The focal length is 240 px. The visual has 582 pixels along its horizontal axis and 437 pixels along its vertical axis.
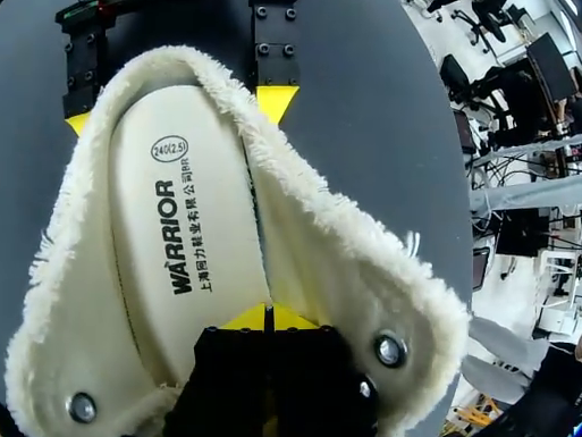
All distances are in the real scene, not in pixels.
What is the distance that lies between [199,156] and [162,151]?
0.016 m

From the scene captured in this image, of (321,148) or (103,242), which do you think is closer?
(103,242)

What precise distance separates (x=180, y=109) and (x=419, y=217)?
164 millimetres

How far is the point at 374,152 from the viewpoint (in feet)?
0.489

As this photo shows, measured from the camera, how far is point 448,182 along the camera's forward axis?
0.171 m

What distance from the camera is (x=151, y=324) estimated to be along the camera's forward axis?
83 mm

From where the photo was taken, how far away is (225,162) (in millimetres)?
94

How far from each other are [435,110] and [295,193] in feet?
0.613

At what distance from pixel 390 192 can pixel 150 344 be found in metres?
0.164

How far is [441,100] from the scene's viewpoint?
0.177 metres

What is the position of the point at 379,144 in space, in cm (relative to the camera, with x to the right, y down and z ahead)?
(6.1, -5.0, 15.1)

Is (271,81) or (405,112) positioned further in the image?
(405,112)

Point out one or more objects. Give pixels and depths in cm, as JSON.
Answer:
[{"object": "insole", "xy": [179, 258], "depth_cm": 8.8}]

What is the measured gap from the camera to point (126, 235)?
0.080 meters

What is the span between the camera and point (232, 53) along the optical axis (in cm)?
12.4

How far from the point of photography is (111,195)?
0.078 m

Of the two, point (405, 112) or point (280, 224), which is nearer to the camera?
point (280, 224)

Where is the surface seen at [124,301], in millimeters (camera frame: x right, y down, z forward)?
(-69, 35, 78)
